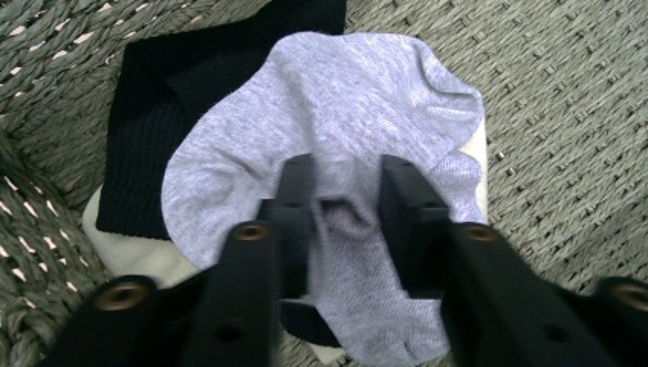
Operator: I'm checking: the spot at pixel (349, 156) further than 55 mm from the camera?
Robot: Yes.
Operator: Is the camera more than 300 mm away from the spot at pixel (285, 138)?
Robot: No.
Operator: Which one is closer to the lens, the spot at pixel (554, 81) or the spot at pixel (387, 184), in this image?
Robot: The spot at pixel (387, 184).
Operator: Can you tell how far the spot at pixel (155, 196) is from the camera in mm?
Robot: 128 mm.
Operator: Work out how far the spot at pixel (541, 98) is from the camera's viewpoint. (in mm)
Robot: 172 mm.
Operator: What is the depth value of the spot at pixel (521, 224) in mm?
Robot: 172 mm.
